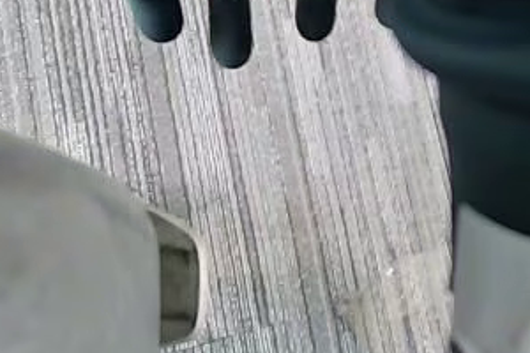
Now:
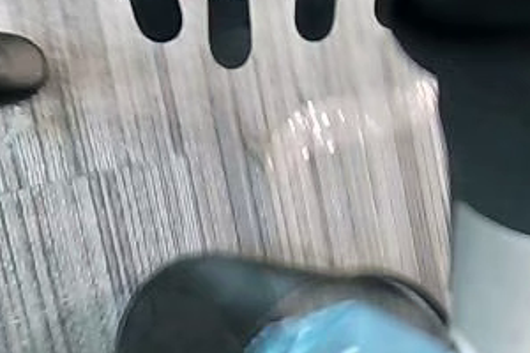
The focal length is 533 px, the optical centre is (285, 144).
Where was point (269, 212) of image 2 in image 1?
out of view
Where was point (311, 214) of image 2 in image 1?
out of view
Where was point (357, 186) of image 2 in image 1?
out of view
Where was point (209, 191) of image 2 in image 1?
out of view
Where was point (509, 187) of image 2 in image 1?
on the gripper
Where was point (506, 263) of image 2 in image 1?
on the gripper
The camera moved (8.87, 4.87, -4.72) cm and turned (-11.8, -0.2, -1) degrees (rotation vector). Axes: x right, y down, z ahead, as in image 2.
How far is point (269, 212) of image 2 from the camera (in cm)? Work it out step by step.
Same point in image 1: out of view, so can't triangulate
Estimated depth ~ 57.1 cm
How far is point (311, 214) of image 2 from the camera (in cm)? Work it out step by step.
Same point in image 1: out of view, so can't triangulate
Estimated depth ~ 59.1 cm
